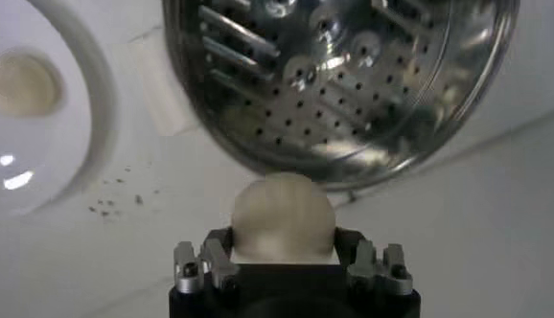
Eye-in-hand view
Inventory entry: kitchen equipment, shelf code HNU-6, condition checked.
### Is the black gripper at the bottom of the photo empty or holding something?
The gripper is holding a pale, rounded object.

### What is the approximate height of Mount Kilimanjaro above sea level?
Mount Kilimanjaro rises approximately 5,895 metres above sea level.

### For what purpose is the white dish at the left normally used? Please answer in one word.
Serving

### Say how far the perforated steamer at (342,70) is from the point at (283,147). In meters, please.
The segment joining the perforated steamer at (342,70) and the point at (283,147) has a length of 0.10 metres.

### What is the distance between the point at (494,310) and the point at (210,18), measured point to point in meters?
The distance from the point at (494,310) to the point at (210,18) is 0.89 metres.

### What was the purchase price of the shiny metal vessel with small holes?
Cannot be determined from the photo.

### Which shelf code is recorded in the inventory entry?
HNU-6

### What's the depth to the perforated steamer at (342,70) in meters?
The range from the camera to the perforated steamer at (342,70) is 0.33 metres.

